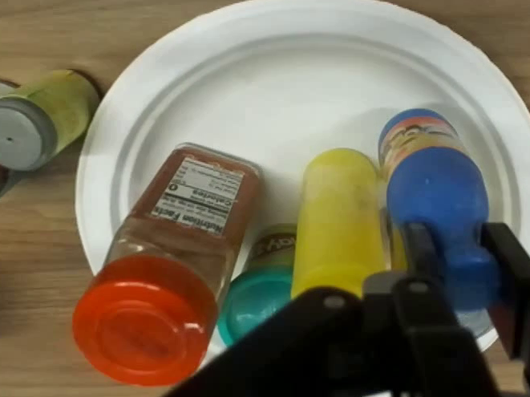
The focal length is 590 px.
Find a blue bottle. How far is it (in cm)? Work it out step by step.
Location: (431, 172)
Opposite edges: (390, 217), (488, 202)
Size in the image = sqrt((488 - 390)**2 + (217 - 202)**2) = 99 px
Actual size ~ 3.0 cm
Depth = focal length * actual size / size in the image = 590 * 3.0 / 99 = 17.9 cm
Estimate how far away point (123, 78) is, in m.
0.242
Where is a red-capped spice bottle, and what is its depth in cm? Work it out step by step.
Location: (146, 311)
Opposite edges: (111, 246), (227, 286)
Size in the image = sqrt((227 - 111)**2 + (286 - 246)**2) = 123 px
Actual size ~ 4.1 cm
Depth = focal length * actual size / size in the image = 590 * 4.1 / 123 = 19.7 cm
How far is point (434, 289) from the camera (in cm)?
12.7
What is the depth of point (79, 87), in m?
0.248
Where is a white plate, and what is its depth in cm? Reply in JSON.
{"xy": [274, 83], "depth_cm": 25.8}
